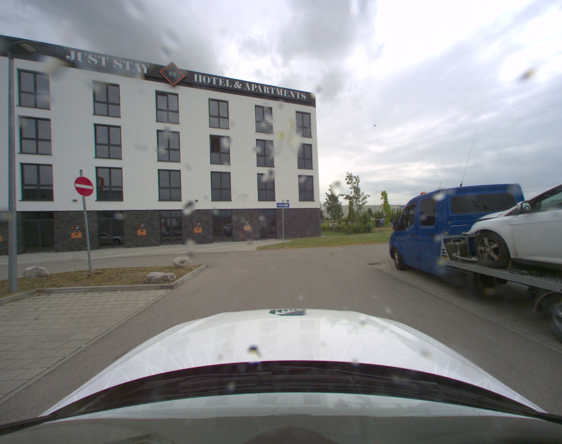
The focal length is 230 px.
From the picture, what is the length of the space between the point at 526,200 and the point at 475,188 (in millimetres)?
2036

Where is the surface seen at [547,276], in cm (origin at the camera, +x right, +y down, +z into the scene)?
(358, 72, 296)

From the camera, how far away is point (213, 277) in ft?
21.7

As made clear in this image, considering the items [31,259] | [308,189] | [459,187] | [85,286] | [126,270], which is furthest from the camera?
[308,189]

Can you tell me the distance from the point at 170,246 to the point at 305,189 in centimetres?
1320

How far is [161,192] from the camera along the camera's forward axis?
18609 mm

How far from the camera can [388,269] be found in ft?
23.8

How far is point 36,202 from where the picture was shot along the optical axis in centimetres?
1583

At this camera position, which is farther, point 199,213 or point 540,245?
point 199,213

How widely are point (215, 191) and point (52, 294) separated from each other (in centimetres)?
1529

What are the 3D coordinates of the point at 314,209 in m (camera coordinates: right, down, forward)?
(3.41, -1.24, 22.74)

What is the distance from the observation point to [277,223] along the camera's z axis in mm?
21500

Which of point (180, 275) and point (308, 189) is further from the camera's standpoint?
point (308, 189)

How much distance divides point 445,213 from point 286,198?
1721cm

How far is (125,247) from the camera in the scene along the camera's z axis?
17396 mm

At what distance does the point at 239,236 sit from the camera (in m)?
20.2

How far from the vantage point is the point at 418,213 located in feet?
19.1

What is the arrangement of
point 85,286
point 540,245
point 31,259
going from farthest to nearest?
point 31,259, point 85,286, point 540,245

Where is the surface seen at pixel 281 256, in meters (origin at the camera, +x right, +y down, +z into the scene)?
(0.00, 1.57, 10.44)

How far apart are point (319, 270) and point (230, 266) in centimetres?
317

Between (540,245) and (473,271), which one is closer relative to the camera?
(540,245)

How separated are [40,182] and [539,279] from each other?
24409 mm

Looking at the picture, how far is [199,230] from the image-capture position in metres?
19.1
